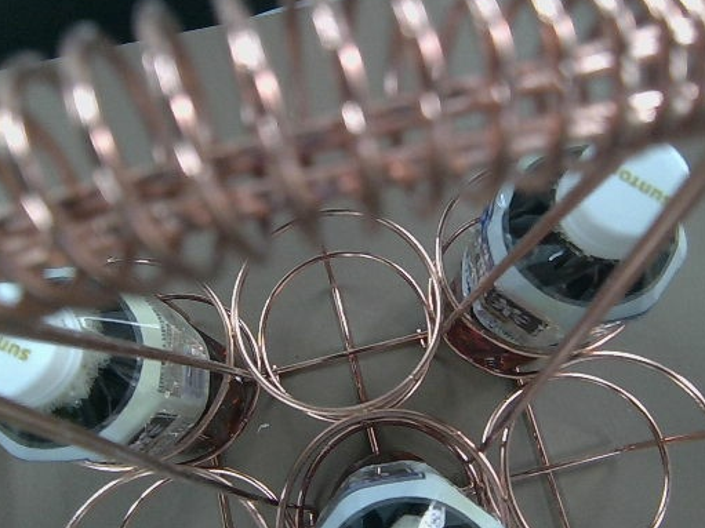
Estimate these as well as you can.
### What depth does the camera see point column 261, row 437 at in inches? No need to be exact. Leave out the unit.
14

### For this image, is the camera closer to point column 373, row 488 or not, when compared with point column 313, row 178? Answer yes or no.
No

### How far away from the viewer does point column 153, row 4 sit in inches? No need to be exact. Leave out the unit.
19

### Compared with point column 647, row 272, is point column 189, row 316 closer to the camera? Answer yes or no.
No

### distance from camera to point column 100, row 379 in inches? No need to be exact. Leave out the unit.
8

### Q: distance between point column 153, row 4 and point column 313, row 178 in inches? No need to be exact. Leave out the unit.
19

